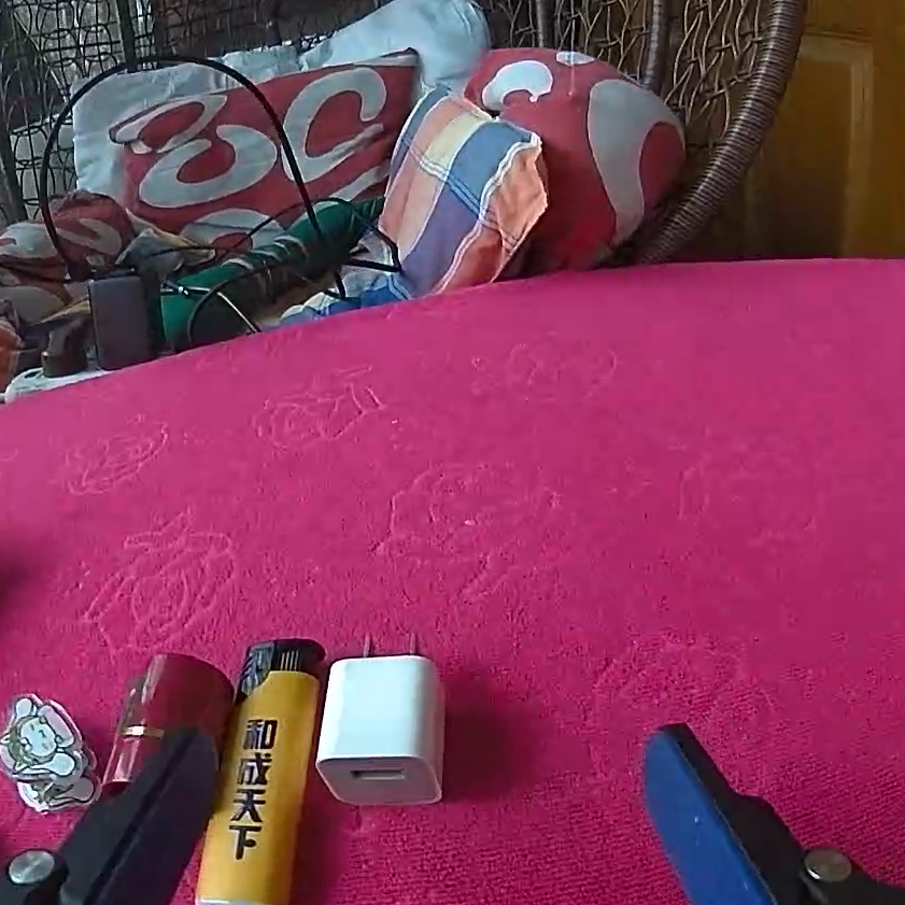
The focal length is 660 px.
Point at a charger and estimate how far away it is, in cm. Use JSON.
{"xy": [379, 744], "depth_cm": 14.2}
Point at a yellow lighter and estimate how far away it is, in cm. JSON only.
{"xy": [265, 763], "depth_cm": 15.6}
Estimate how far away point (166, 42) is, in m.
0.709
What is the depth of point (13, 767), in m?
0.160
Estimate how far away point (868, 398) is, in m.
0.240
